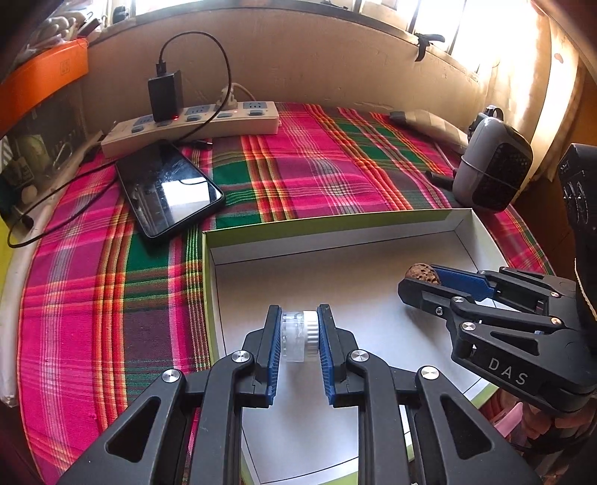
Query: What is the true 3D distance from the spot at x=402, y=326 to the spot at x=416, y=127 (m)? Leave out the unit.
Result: 0.407
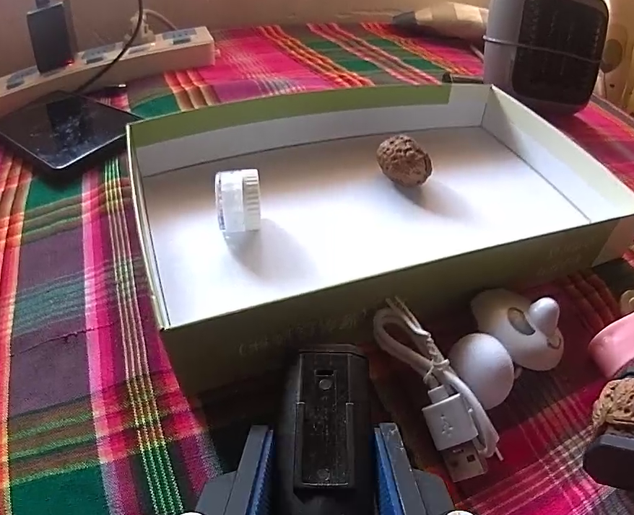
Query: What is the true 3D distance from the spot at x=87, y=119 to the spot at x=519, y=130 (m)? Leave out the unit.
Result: 0.300
